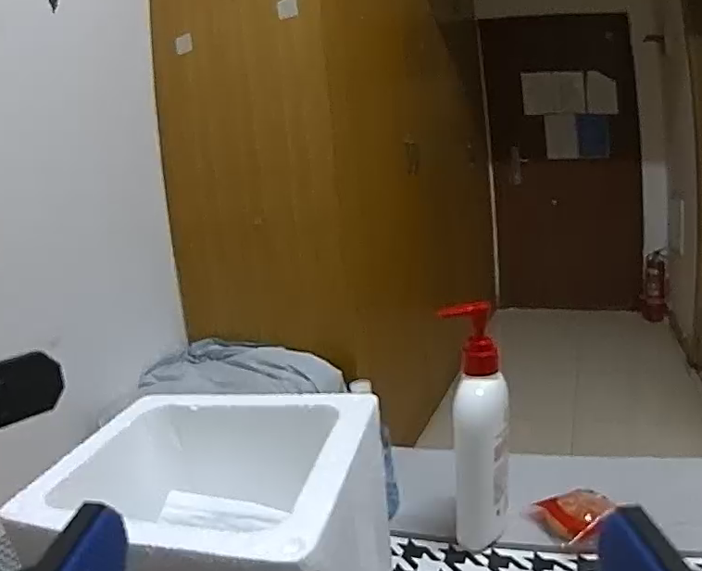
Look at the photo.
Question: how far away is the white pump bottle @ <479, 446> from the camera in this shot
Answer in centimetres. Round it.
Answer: Relative to the camera, the white pump bottle @ <479, 446> sits at a depth of 40 centimetres.

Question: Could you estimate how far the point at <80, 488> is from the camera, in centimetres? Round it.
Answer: Seen from the camera, the point at <80, 488> lies at a depth of 29 centimetres.

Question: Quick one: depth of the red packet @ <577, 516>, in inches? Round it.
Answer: Along the camera's viewing axis, the red packet @ <577, 516> is 16 inches out.

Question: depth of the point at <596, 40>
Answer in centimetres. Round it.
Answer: From where the picture was taken, the point at <596, 40> is about 330 centimetres away.

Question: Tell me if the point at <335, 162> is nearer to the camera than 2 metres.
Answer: Yes

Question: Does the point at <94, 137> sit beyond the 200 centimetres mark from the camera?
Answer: No

